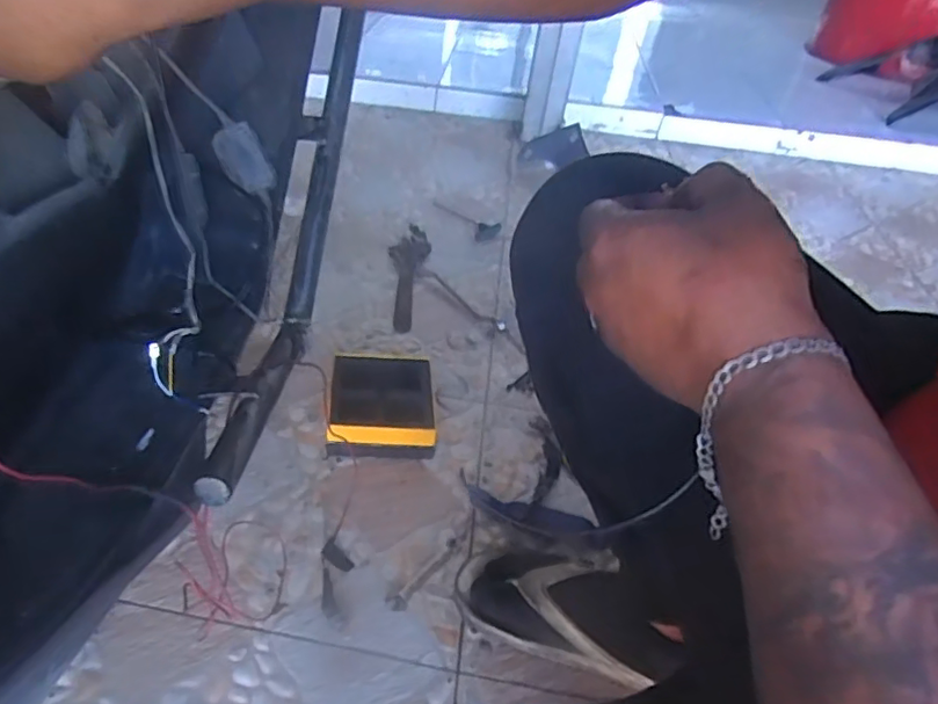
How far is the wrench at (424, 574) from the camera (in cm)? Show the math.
Edges: (390, 607), (460, 544)
Physical size across the view: about 10.4 cm
Size in pixels = sqrt((460 - 390)^2 + (607 - 544)^2) = 94 px
Focal length: about 650 px
Depth = focal length * physical size / size in pixels = 650 * 10.4 / 94 = 71.9 cm
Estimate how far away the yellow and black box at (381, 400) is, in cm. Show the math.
Edges: (327, 406), (434, 406)
Physical size across the view: about 15.1 cm
Size in pixels = 434 - 327 = 107 px
Depth = focal length * physical size / size in pixels = 650 * 15.1 / 107 = 91.7 cm
